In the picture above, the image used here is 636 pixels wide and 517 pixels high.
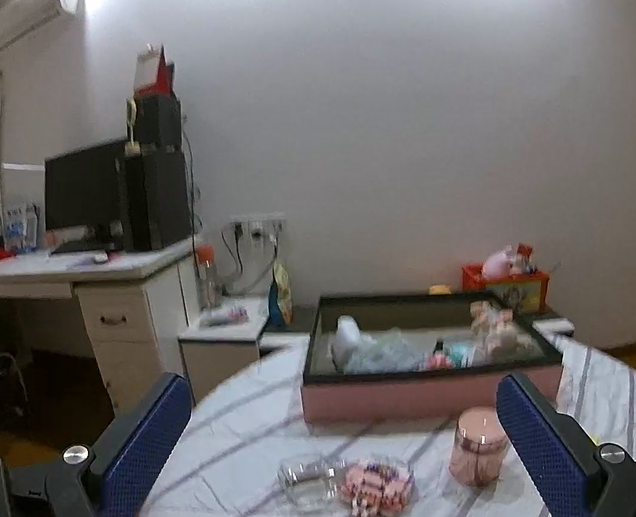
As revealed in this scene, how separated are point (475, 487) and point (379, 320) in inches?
13.11

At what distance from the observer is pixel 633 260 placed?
4.599ft

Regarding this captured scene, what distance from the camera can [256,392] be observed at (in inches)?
15.94

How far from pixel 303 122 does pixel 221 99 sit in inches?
14.55

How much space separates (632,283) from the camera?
142.6 centimetres

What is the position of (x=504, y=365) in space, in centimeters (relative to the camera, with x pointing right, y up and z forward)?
(18.5, -10.7, 32.4)

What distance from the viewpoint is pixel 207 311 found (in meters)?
1.43

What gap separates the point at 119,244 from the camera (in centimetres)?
133.6

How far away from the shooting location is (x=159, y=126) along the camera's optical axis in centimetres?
121.1

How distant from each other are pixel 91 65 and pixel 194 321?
1.41 metres

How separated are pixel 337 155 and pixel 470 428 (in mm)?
1309

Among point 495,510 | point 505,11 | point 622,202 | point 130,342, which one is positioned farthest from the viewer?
point 622,202

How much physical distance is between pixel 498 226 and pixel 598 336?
89.5cm

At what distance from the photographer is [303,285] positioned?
61.64 inches

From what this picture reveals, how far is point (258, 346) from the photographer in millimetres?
1227

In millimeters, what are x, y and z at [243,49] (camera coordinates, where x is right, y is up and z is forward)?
(-329, 889, 1372)

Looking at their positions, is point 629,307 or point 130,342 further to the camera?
point 629,307

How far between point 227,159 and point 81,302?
2.678 ft

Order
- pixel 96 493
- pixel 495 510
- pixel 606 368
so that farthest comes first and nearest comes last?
pixel 606 368 → pixel 495 510 → pixel 96 493

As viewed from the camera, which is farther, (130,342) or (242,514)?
(130,342)

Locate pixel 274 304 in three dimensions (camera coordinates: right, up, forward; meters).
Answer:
(-0.165, -0.175, 1.395)

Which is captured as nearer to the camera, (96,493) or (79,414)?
(96,493)

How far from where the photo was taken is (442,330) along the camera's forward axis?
533mm
